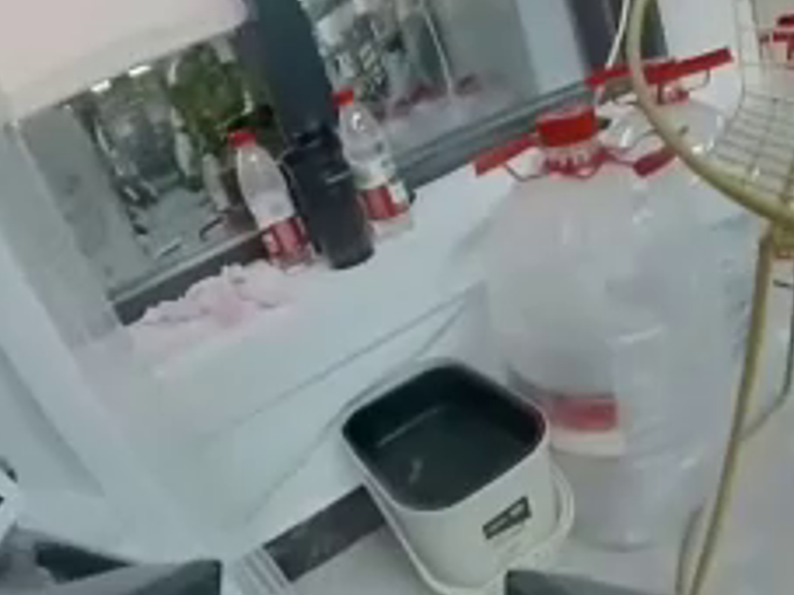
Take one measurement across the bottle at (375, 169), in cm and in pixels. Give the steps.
Physical size ≈ 22.5 cm
Edge pixels: (348, 87), (397, 233)
Size in the image = sqrt((397 - 348)^2 + (233 - 87)^2) = 154 px
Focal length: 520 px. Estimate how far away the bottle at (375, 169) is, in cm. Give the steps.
Distance from the camera = focal length * physical size / size in the image = 520 * 22.5 / 154 = 76.0 cm
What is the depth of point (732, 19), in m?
0.921
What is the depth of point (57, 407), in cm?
26.2
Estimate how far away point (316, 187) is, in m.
0.706
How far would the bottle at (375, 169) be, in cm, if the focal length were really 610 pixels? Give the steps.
Distance from the camera = focal length * physical size / size in the image = 610 * 22.5 / 154 = 89.1 cm
